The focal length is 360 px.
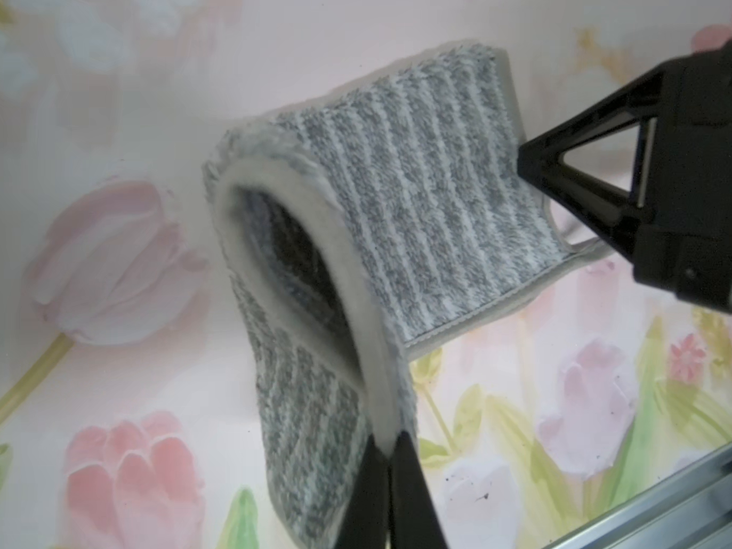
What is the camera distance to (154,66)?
160 millimetres

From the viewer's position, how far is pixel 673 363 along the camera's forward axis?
0.21 meters

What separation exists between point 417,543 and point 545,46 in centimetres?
20.9

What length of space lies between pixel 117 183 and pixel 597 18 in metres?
0.25

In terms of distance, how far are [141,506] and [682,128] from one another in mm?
269

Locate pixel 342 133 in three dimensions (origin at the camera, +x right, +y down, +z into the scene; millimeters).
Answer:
(-11, -63, 169)

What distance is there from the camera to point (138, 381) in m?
0.17

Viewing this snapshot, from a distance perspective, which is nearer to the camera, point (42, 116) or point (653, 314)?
point (42, 116)

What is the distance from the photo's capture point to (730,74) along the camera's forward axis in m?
0.10

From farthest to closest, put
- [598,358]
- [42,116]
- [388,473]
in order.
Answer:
1. [598,358]
2. [42,116]
3. [388,473]

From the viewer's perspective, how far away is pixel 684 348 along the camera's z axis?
0.681 feet

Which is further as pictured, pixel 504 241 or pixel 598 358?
pixel 598 358

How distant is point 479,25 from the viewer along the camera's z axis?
0.17 meters

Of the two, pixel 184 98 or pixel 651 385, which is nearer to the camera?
pixel 184 98

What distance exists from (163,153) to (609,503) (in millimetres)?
299

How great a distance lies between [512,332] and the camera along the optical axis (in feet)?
0.63

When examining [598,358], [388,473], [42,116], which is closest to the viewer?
[388,473]

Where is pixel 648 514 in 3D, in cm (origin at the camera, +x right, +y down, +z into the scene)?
(17.3, 13.7, 21.6)

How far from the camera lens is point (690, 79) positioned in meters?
0.11

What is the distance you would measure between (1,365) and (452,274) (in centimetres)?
20.4

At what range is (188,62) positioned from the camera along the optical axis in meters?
0.16

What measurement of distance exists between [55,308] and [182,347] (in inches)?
2.12

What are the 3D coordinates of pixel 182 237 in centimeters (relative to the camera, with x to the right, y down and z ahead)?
(-8.3, -1.6, 17.0)
